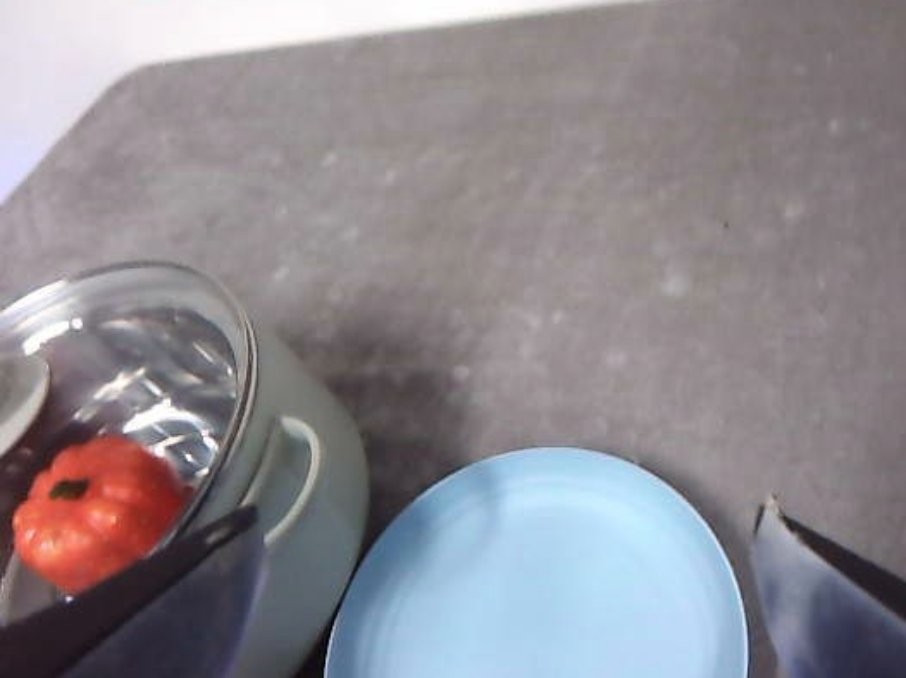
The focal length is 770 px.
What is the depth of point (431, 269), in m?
0.57
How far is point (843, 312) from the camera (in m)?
0.43
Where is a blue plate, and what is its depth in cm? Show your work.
Location: (552, 592)
Edges: (336, 619), (744, 619)
Span in the image = 744 - 336 = 408 px
Actual span ~ 19.9 cm
Depth = focal length * actual span / span in the image = 770 * 19.9 / 408 = 37.6 cm
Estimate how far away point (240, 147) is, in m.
0.76
